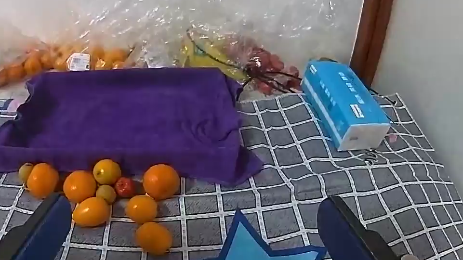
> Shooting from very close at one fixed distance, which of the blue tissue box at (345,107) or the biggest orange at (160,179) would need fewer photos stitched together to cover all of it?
the biggest orange
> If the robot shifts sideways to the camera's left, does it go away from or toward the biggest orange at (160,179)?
toward
